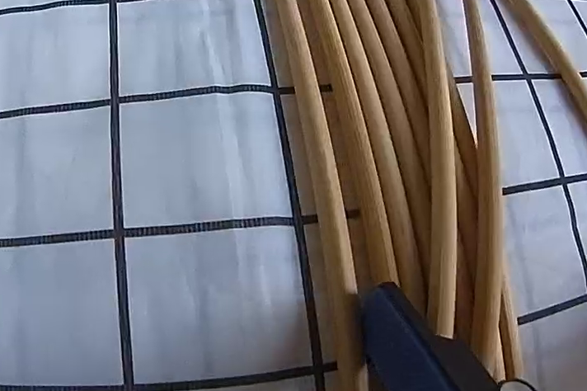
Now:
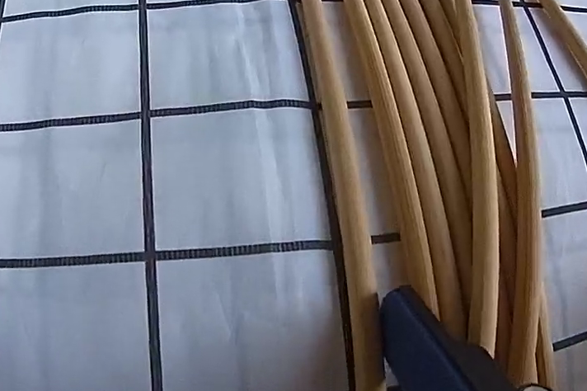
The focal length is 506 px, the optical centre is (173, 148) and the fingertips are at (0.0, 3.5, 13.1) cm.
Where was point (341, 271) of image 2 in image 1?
[302, 246]
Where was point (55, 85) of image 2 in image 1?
[30, 76]
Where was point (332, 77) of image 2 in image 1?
[303, 61]
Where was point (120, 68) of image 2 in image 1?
[91, 58]
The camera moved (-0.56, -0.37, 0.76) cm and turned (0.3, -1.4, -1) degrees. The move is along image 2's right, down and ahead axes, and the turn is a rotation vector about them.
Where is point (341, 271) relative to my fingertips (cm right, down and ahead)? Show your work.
Match in image 1: (302, 246)
Lens distortion: too large to triangulate
Estimated depth: about 11.7 cm
Right of the camera: about 4.1 cm
Down from the camera: about 3.0 cm
From the fingertips = (right, down, depth) - fingertips = (4.1, 3.0, 11.7) - (0.0, 3.5, 13.1) = (4.1, -0.5, -1.4) cm
Is that point where the fingertips would close? maybe
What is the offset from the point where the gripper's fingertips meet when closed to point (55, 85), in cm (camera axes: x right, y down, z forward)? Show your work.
Match in image 1: (30, 76)
Lens distortion: too large to triangulate
Estimated depth: about 14.3 cm
Right of the camera = (x - centre x) * depth / focal length = (55 - 173) * 14.3 / 506 = -3.3 cm
Down from the camera = (y - centre y) * depth / focal length = (85 - 148) * 14.3 / 506 = -1.8 cm
From the fingertips = (right, down, depth) - fingertips = (-3.3, -1.8, 14.3) - (0.0, 3.5, 13.1) = (-3.3, -5.3, 1.2) cm
Is that point where the fingertips would close? no
